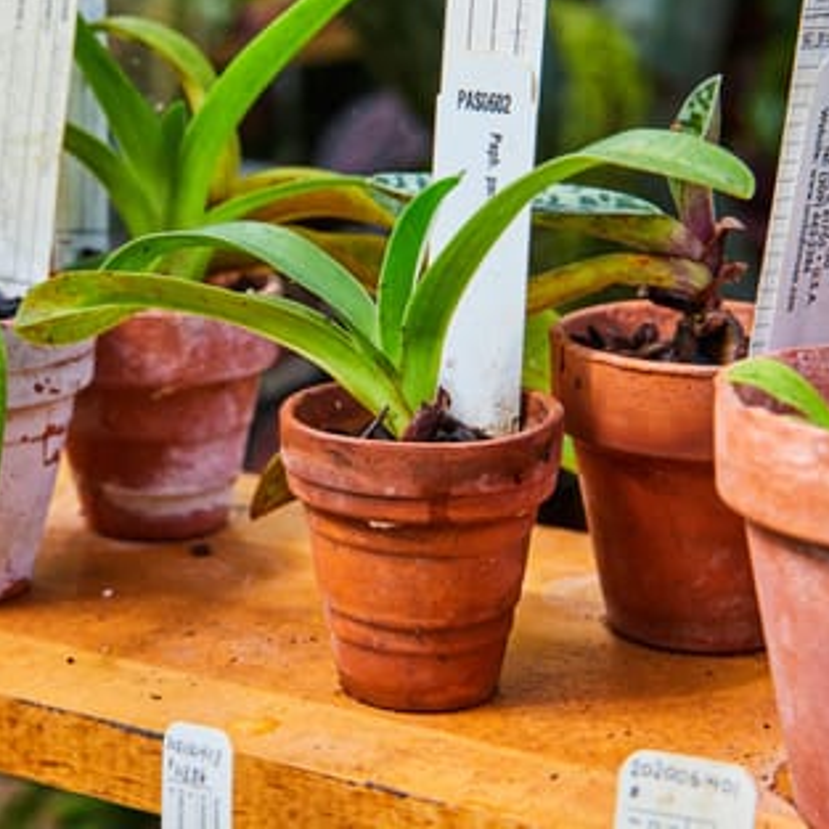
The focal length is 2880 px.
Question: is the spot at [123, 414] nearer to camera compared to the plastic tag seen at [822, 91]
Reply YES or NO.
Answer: NO.

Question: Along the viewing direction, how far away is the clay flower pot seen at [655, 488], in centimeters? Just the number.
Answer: 82.7

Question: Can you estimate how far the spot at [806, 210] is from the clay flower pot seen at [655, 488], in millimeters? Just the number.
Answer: 95

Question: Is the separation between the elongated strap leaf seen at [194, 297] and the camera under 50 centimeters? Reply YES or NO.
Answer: NO.

